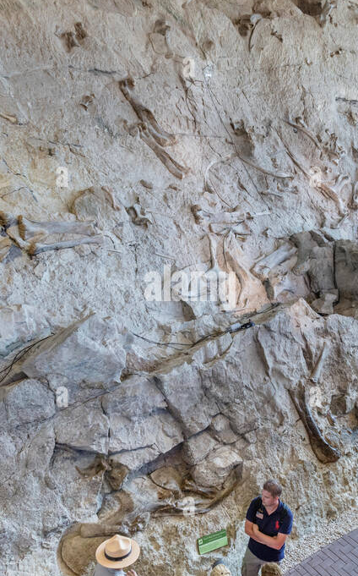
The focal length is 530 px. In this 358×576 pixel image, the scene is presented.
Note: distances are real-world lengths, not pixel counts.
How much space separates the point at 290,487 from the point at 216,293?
318 cm

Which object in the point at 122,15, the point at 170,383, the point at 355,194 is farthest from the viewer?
the point at 355,194

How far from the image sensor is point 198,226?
9.27 m

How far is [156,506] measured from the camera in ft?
18.9

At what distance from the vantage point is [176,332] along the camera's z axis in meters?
7.39

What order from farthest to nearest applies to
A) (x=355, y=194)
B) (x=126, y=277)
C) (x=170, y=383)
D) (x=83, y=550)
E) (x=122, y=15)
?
(x=355, y=194) → (x=122, y=15) → (x=126, y=277) → (x=170, y=383) → (x=83, y=550)

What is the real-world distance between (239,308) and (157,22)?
6066 mm

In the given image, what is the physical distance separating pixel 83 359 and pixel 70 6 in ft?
22.6

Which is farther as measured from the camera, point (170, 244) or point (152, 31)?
point (152, 31)

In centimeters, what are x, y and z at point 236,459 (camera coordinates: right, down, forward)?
(70, 209, 633)

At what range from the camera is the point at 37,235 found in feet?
23.4

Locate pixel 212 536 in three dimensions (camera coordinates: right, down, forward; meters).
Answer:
(0.30, 2.26, 4.70)

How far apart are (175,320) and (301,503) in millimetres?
2953

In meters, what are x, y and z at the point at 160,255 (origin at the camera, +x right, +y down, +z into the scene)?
(-0.29, -0.47, 8.35)

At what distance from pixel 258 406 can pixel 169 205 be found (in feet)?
12.9

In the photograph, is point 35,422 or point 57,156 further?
point 57,156

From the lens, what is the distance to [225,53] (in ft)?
39.0

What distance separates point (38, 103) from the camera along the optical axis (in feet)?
28.9

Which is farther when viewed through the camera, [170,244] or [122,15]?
[122,15]

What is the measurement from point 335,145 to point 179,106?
4295 millimetres

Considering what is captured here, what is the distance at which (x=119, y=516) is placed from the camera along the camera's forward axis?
5499mm

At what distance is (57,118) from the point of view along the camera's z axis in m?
8.87

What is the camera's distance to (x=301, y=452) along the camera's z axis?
22.4ft
